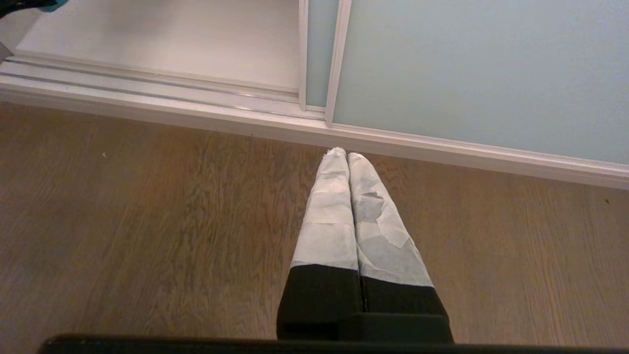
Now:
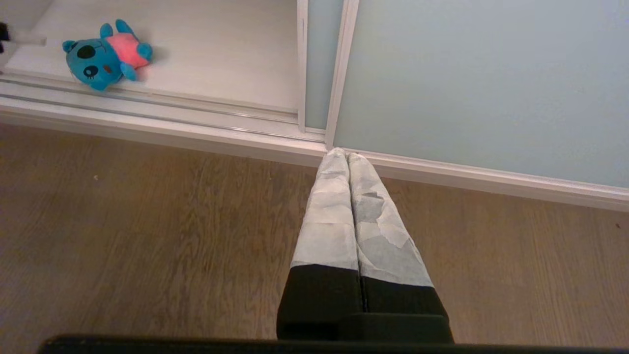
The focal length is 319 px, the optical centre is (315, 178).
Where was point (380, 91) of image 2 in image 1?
[377, 63]
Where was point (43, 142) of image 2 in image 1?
[52, 121]
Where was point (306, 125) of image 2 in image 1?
[307, 103]
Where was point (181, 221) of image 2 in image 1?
[187, 195]
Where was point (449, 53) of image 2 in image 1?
[442, 23]
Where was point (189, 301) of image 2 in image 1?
[195, 270]
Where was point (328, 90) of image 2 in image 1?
[328, 65]
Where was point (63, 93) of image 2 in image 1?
[71, 73]
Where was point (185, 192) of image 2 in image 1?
[190, 168]
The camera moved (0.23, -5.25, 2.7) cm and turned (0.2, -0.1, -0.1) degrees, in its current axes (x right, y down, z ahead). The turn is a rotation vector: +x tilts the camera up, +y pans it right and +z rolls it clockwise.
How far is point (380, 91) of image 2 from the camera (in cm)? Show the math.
In image 1: (377, 63)
Lens distortion: small
Corrected for the turn = (377, 63) rotated by (-0.2, 0.1, 0.1) degrees = (378, 64)
Shift in y = 64 − 91 = -27 px
Pixels from centre = 64 − 178 = -114 px
Depth = (focal length × move down − pixels from centre × move ahead) / shift = (319 × (-5.25) − (-114) × 2.7) / (-27) = (-1674.75 − (-307.8)) / (-27) = -1366.95 / (-27) = 50.6 cm
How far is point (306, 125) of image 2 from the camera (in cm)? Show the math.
In image 1: (307, 103)
Lens distortion: small
Corrected for the turn = (307, 103) rotated by (-0.2, 0.1, 0.1) degrees = (308, 104)
Shift in y = 104 − 125 = -21 px
Pixels from centre = 104 − 178 = -74 px
Depth = (focal length × move down − pixels from centre × move ahead) / shift = (319 × (-5.25) − (-74) × 2.7) / (-21) = (-1674.75 − (-199.8)) / (-21) = -1474.95 / (-21) = 70.2 cm
